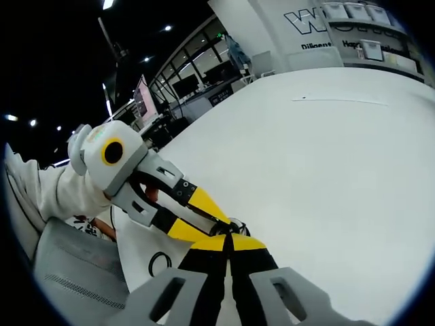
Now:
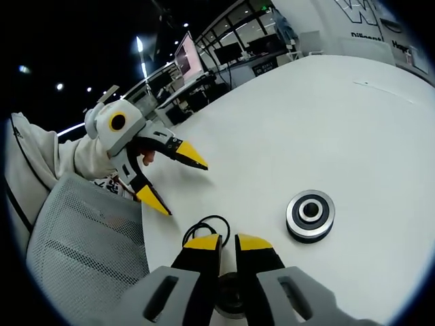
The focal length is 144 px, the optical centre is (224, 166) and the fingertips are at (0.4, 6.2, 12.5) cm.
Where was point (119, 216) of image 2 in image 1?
[101, 255]
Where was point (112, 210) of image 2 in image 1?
[95, 251]
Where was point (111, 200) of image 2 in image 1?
[93, 242]
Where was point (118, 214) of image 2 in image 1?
[100, 254]
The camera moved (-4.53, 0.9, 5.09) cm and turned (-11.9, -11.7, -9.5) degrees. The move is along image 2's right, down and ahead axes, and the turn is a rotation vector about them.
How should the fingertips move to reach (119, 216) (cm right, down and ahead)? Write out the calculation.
In image 1: (101, 255)
Lens distortion: too large to triangulate
Depth by eye ≈ 19.7 cm
Right of the camera ≈ -18.7 cm
Down from the camera ≈ 8.9 cm
From the fingertips = (right, down, depth) - fingertips = (-18.7, 8.9, 19.7) - (0.4, 6.2, 12.5) = (-19.1, 2.7, 7.2) cm
Between the fingers? no
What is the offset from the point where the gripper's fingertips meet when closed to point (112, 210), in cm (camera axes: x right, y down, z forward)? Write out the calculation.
In image 1: (95, 251)
Lens distortion: too large to triangulate
Depth by eye ≈ 19.2 cm
Right of the camera ≈ -20.1 cm
Down from the camera ≈ 7.9 cm
From the fingertips = (right, down, depth) - fingertips = (-20.1, 7.9, 19.2) - (0.4, 6.2, 12.5) = (-20.5, 1.7, 6.7) cm
Between the fingers? no
